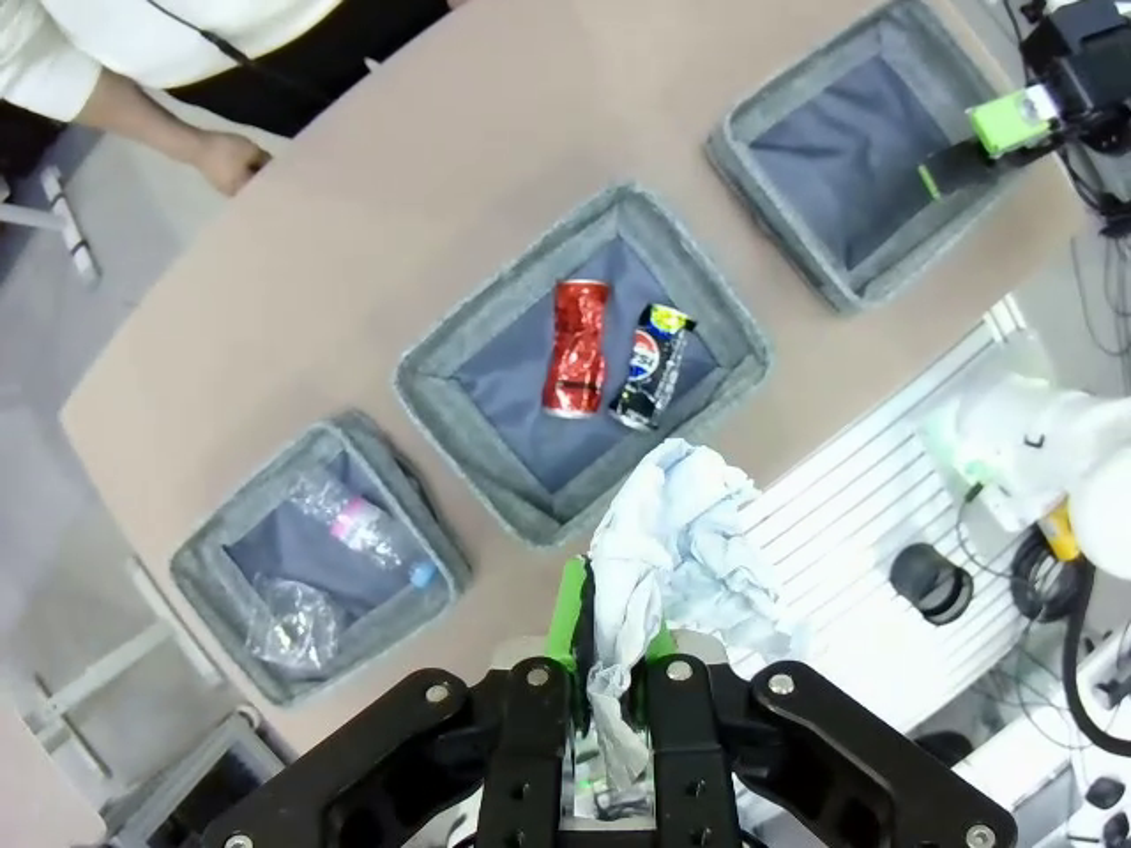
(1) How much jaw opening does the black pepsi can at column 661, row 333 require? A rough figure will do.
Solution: ~46 millimetres
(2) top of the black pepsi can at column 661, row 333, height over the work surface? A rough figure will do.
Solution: ~54 millimetres
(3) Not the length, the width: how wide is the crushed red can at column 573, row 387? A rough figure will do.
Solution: ~44 millimetres
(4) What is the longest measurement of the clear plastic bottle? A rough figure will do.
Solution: ~148 millimetres
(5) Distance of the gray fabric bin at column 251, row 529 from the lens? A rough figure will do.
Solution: ~660 millimetres
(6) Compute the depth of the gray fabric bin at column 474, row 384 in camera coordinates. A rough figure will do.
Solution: ~620 millimetres
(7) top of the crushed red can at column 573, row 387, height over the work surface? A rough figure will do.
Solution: ~52 millimetres
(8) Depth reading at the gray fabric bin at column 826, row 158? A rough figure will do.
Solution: ~567 millimetres
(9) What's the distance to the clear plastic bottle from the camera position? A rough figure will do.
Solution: ~595 millimetres
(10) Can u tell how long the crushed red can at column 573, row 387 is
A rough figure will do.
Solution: ~125 millimetres
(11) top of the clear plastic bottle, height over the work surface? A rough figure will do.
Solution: ~61 millimetres
